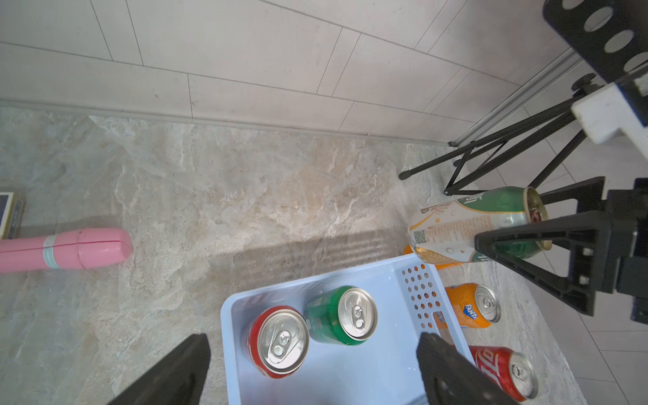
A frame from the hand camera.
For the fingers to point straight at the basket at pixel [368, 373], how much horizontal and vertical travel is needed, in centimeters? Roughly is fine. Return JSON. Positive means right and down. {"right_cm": 8, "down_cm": 27}
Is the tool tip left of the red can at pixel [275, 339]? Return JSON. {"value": false}
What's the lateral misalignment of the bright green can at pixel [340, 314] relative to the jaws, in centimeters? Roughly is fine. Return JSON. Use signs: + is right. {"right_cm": 3}
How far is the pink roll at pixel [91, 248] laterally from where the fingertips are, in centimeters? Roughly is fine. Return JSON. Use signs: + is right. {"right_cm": -25}
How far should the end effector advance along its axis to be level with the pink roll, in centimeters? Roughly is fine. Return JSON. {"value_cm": 15}
